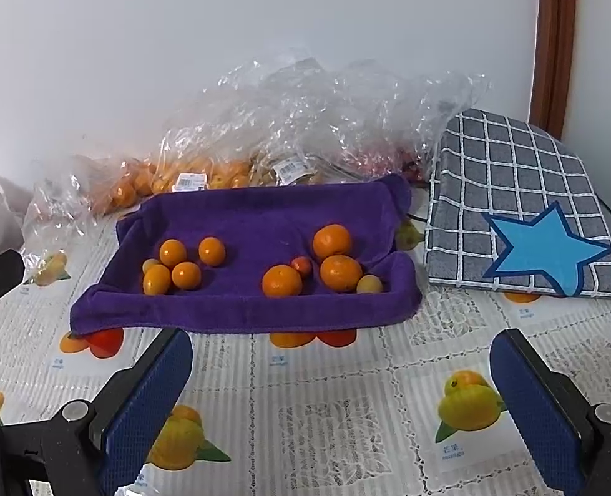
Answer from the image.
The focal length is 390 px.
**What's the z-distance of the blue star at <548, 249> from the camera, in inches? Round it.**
15in

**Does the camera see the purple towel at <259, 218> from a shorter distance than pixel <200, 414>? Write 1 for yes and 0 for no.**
0

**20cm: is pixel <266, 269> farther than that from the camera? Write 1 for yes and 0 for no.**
1

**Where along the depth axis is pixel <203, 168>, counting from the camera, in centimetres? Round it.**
59cm

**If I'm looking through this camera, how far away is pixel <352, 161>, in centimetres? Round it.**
56cm

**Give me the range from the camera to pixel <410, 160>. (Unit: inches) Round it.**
21in

